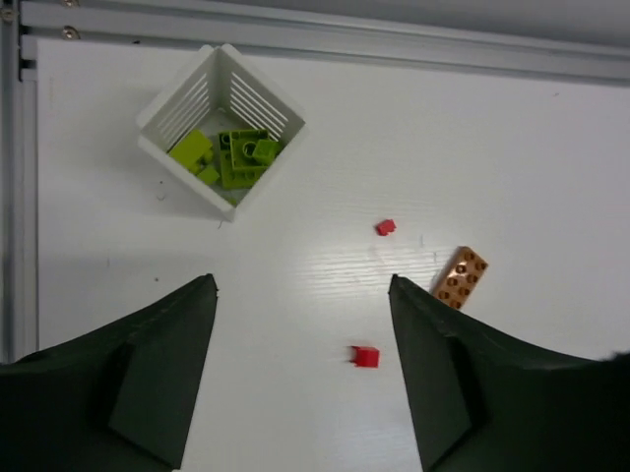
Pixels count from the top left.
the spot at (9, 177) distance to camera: 31.9 centimetres
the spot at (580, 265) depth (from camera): 43.3 centimetres
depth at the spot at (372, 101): 38.3 centimetres
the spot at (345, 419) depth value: 35.8 centimetres
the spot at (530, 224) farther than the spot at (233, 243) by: 7.7 centimetres
